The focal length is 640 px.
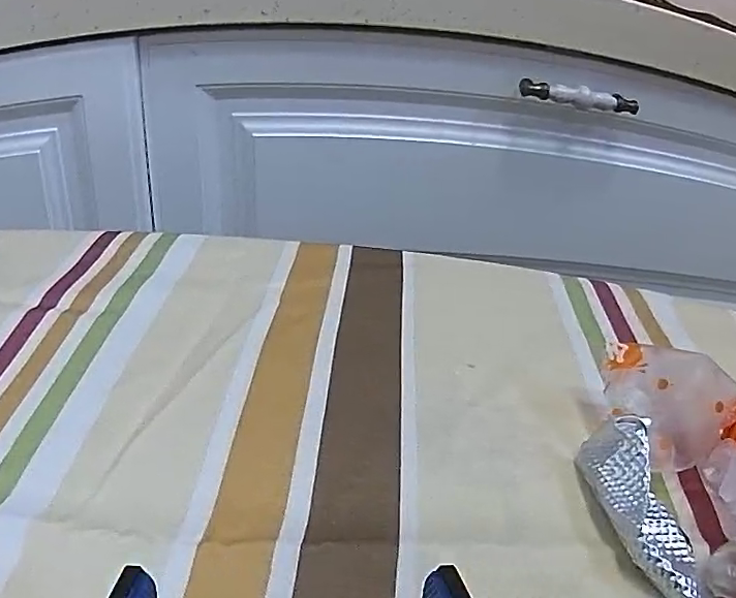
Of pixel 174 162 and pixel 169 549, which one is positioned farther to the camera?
pixel 174 162

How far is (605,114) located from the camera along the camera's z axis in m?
0.570

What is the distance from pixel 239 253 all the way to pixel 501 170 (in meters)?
0.314

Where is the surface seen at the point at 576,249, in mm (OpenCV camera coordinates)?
(213, -56, 631)

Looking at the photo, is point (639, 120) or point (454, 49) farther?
point (639, 120)

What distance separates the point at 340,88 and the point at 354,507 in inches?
16.63

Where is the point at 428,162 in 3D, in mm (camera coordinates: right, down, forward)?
(57, -126, 579)

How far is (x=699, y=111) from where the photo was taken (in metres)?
0.565

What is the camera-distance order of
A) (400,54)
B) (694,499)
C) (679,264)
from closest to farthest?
1. (694,499)
2. (400,54)
3. (679,264)

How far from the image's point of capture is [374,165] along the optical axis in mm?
576

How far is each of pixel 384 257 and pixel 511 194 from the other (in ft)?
0.884

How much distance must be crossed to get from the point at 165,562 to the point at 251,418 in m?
0.073

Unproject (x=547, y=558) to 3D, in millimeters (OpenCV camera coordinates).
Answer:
(60, 81, 188)

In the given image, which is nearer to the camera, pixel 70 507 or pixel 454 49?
pixel 70 507

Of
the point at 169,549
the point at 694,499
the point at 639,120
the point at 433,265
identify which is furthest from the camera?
the point at 639,120

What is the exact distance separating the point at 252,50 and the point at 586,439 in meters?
0.426

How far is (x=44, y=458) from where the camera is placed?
208mm

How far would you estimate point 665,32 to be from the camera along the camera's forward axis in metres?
0.512

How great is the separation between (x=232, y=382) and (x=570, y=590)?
6.09 inches

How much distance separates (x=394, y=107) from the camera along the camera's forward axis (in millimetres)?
555

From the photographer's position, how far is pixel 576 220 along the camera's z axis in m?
0.617

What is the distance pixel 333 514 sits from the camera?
198 millimetres

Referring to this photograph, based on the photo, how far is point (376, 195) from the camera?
1.932 feet
